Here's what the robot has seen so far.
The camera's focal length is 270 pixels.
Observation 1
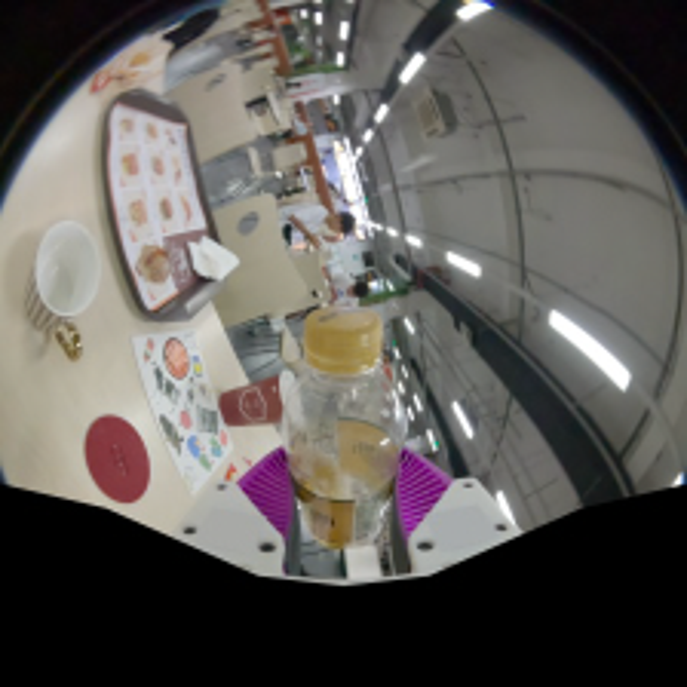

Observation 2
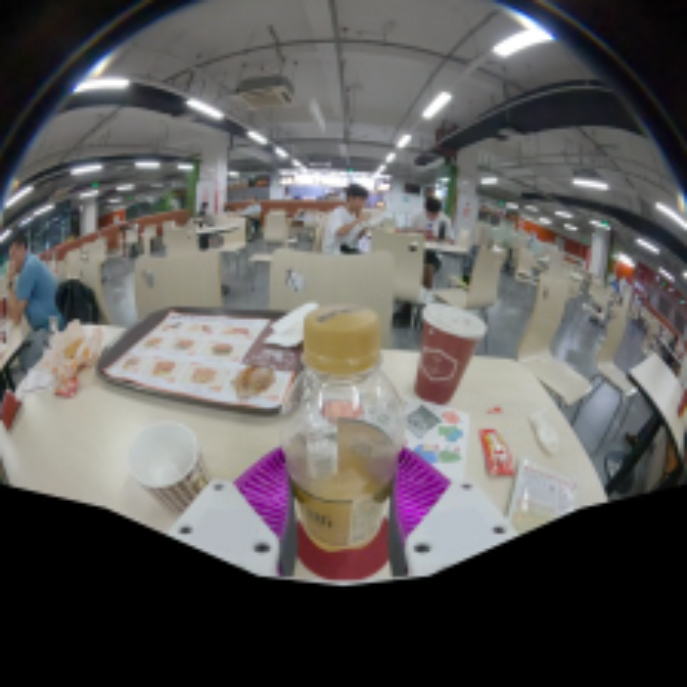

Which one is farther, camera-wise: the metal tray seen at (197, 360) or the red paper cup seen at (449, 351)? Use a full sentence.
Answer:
Out of the metal tray seen at (197, 360) and the red paper cup seen at (449, 351), the one further from the camera is the metal tray.
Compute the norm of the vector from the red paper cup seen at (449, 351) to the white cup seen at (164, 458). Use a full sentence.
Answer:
From the red paper cup seen at (449, 351) to the white cup seen at (164, 458) it is 1.2 ft.
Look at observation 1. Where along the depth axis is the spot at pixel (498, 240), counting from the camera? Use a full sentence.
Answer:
Looking through the camera, the spot at pixel (498, 240) is about 10.8 ft away.
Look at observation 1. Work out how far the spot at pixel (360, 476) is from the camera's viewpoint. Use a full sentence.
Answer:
The image puts the spot at pixel (360, 476) at a depth of 0.3 ft.
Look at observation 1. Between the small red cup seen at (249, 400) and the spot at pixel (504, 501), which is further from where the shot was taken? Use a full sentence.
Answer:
Of the spot at pixel (504, 501) and the small red cup seen at (249, 400), the one with the larger depth is the spot at pixel (504, 501).
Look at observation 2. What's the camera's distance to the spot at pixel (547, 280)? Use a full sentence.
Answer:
In camera coordinates, the spot at pixel (547, 280) has a depth of 3.1 ft.
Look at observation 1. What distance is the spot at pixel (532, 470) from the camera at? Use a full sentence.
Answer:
The spot at pixel (532, 470) sits 10.3 ft from the camera.
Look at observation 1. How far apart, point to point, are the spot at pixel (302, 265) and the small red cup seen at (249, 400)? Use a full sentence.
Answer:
The actual distance between the spot at pixel (302, 265) and the small red cup seen at (249, 400) is close to 4.5 ft.
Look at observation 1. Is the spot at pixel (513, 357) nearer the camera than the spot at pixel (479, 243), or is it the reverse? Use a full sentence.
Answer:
In the depth comparison of the spot at pixel (513, 357) and the spot at pixel (479, 243), the closer one is the spot at pixel (513, 357).
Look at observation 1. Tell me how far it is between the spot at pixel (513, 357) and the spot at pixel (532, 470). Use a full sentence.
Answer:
As the crow flies, the spot at pixel (513, 357) to the spot at pixel (532, 470) is 6.7 ft.
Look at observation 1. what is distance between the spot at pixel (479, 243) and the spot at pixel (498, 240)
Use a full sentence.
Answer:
The straight-line distance between the spot at pixel (479, 243) and the spot at pixel (498, 240) is 1.8 ft.
